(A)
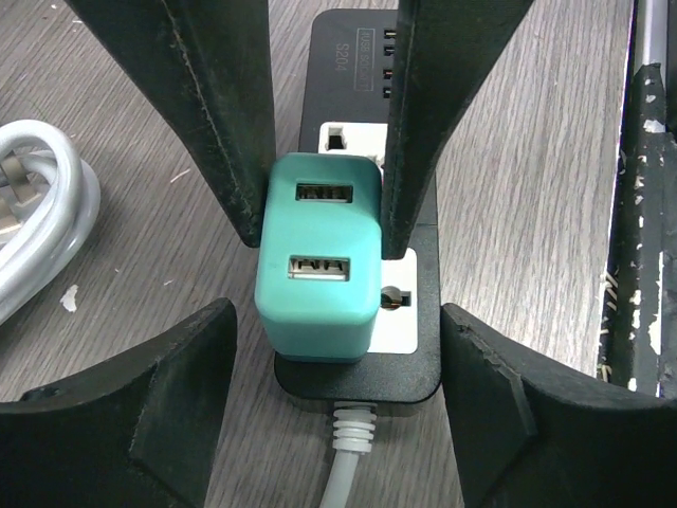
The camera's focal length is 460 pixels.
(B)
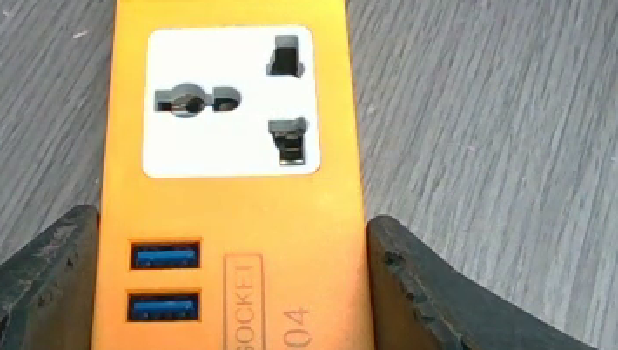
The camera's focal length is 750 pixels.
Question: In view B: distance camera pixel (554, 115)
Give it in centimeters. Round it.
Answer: approximately 18 cm

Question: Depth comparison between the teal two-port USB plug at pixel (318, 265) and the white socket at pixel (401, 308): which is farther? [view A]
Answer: the white socket

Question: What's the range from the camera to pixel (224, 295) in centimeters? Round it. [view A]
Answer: approximately 17 cm

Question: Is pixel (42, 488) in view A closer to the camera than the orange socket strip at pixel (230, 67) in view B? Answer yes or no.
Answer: yes

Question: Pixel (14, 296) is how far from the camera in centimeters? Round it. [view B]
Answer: approximately 10 cm

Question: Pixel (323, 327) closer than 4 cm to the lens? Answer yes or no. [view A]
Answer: no

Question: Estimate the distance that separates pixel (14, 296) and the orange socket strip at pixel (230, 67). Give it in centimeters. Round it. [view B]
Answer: approximately 7 cm

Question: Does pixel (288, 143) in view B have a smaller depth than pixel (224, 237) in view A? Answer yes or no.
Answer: yes

